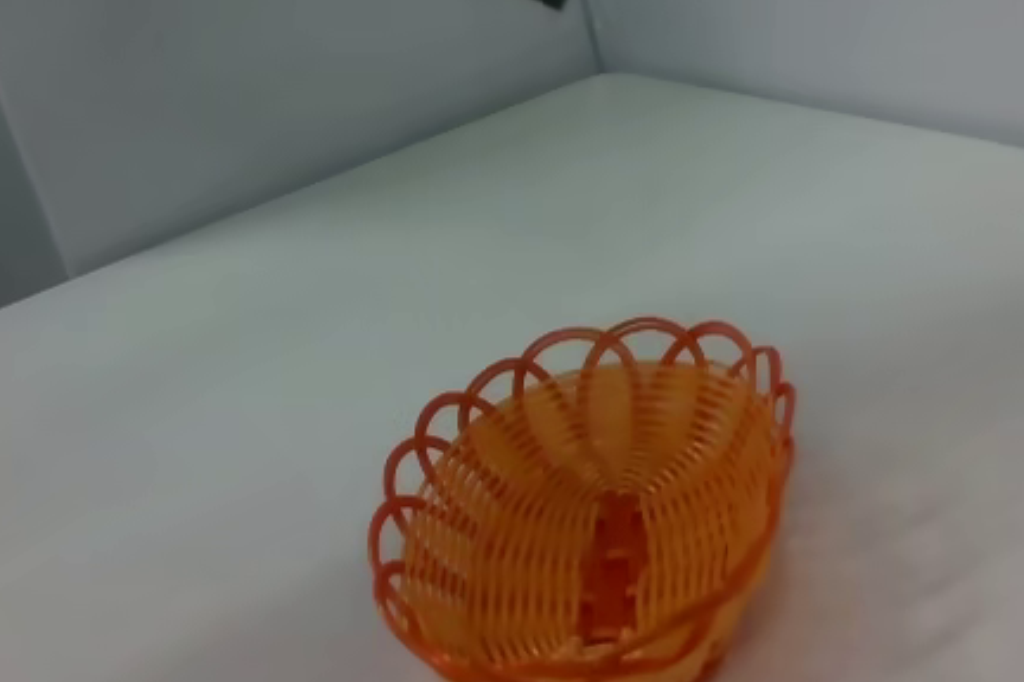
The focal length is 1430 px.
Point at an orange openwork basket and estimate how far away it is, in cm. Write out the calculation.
Location: (572, 562)
Endpoints: (383, 504), (779, 520)
Size in the image = √((779 - 383)² + (520 - 504)²) = 396 px
True size ≈ 12.4 cm
Depth = focal length × true size / size in the image = 1430 × 12.4 / 396 = 44.8 cm
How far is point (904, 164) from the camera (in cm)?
69.2
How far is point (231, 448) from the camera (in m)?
0.60
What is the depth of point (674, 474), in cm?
46.6
